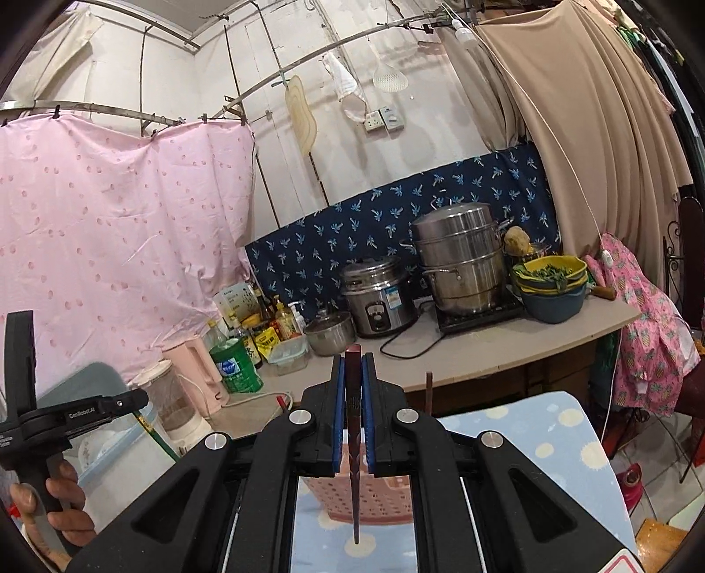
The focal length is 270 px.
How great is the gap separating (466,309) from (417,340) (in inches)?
7.41

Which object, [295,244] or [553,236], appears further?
[295,244]

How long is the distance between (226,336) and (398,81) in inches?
50.80

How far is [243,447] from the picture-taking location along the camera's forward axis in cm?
6.4

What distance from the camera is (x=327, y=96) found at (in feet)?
3.556

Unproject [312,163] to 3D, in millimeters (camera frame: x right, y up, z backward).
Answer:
(-201, 643, -1202)

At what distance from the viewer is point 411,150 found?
1.093 meters

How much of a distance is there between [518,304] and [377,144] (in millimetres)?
912

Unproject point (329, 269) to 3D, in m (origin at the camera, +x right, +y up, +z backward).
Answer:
(-0.114, 0.120, -1.244)

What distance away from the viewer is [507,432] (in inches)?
15.85

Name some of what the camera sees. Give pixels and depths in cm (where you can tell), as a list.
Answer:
- pink perforated basket [375, 498]: 30.0 cm
- dark red-brown chopstick [354, 441]

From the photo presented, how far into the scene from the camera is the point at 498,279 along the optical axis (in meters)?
0.754

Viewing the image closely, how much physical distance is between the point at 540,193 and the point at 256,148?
4.461 feet

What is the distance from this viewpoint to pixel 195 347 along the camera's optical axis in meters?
0.677

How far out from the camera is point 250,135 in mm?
1161

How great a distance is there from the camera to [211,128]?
0.982 metres

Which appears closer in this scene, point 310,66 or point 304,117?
point 304,117

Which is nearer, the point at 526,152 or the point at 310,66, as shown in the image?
the point at 526,152
